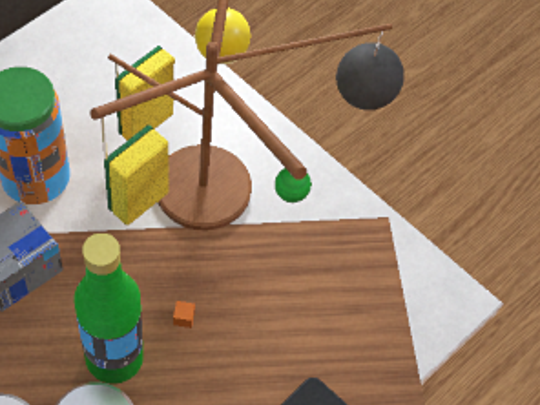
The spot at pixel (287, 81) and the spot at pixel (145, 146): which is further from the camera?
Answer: spot at pixel (287, 81)
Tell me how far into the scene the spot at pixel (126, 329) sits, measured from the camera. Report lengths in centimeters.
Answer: 85.1
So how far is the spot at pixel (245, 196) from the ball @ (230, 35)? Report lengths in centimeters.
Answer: 19.2
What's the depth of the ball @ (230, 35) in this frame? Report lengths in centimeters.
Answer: 95.7
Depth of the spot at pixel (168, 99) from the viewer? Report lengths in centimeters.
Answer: 104.4
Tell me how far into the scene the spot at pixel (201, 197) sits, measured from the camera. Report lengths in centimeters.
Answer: 105.9
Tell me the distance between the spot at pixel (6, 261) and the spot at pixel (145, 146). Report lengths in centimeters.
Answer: 20.5
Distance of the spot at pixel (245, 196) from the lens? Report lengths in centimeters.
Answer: 106.5
